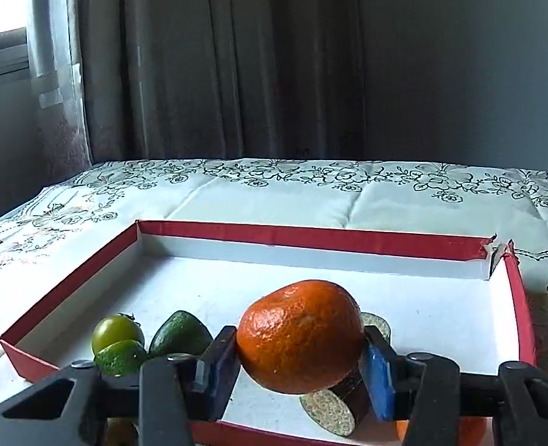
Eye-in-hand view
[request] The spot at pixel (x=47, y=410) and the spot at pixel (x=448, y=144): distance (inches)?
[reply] 47.2 in
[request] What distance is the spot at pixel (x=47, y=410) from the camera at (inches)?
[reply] 3.0 in
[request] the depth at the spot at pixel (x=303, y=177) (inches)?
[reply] 21.9 in
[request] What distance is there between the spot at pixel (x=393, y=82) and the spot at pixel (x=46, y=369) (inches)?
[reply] 46.2 in
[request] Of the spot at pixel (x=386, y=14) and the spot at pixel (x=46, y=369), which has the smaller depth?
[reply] The spot at pixel (x=46, y=369)
